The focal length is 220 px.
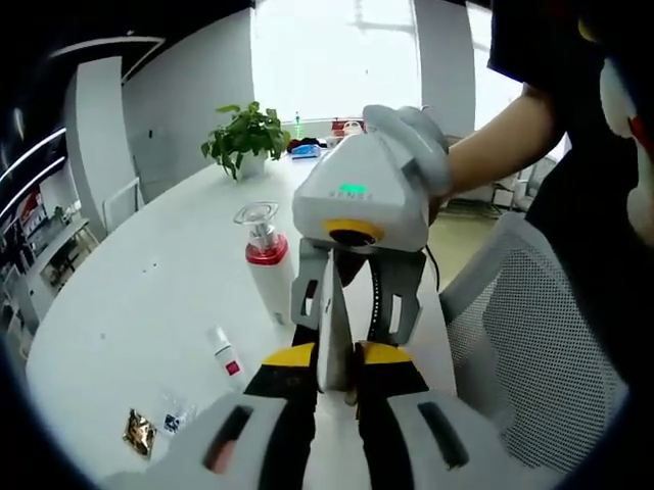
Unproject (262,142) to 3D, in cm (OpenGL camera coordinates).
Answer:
(-27.3, 40.5, -75.3)

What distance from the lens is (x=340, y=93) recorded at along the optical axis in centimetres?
185.7

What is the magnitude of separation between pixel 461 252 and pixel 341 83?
6.674 ft

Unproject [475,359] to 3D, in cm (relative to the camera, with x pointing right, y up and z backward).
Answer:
(20.9, -16.6, -22.7)

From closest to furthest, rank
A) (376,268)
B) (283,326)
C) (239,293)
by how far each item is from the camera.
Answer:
1. (376,268)
2. (283,326)
3. (239,293)

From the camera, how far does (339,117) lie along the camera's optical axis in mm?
1996

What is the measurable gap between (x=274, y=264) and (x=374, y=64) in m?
2.423

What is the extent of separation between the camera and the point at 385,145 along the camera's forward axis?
98 mm

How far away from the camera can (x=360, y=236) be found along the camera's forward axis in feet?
0.331

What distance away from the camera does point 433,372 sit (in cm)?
20.4

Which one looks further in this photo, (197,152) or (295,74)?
(197,152)

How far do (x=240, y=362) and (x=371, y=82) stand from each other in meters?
2.454

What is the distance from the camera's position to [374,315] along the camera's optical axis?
0.454ft

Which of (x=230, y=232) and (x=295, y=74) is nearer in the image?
(x=230, y=232)

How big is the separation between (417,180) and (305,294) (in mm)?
106

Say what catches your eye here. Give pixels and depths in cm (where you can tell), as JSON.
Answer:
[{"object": "mesh chair", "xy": [542, 347]}, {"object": "red label", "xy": [233, 369], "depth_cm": 19.4}, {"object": "gold foil sachet", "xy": [139, 432]}, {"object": "potted plant", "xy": [245, 138], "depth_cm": 71.7}, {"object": "clear sachet", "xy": [175, 410]}, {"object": "table", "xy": [153, 296], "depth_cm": 31.2}]

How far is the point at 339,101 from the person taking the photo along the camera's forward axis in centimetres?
191.6

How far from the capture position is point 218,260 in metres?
0.398
